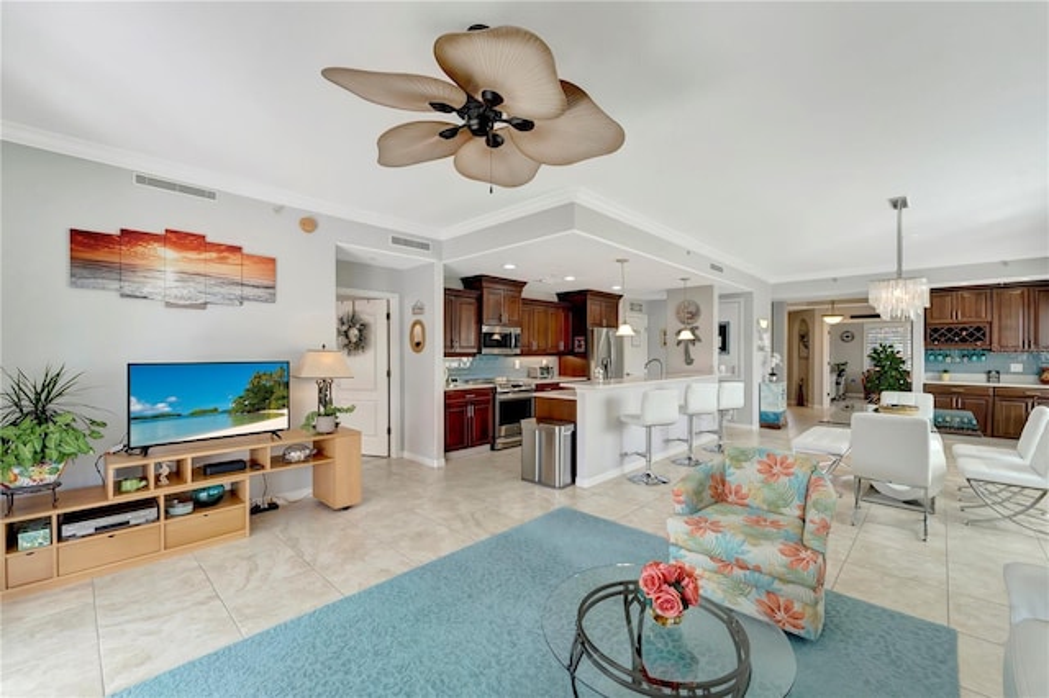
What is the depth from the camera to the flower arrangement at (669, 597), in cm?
154.7
